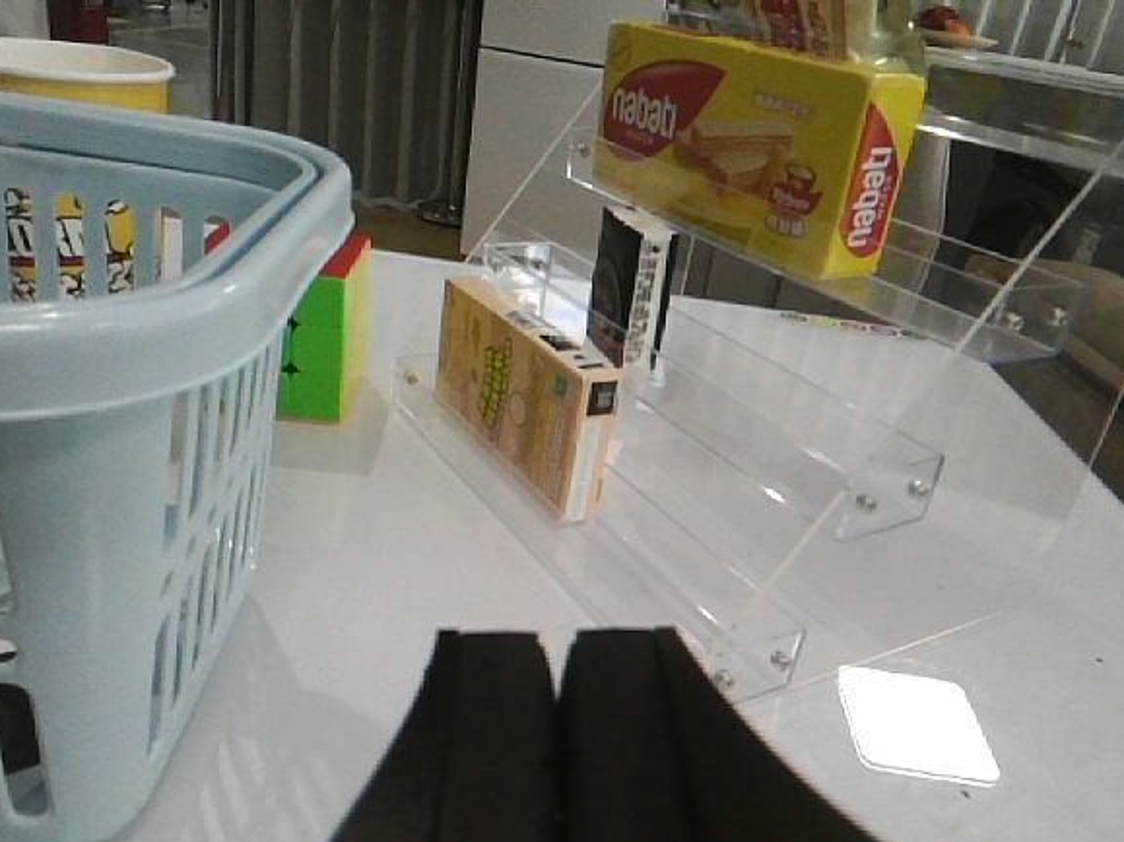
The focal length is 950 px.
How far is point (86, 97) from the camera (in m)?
0.50
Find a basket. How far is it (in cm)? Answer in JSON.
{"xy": [99, 425], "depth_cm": 20.5}
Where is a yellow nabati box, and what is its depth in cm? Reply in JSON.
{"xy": [763, 146], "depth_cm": 46.3}
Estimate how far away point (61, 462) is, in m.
0.20
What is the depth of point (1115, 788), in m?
0.38
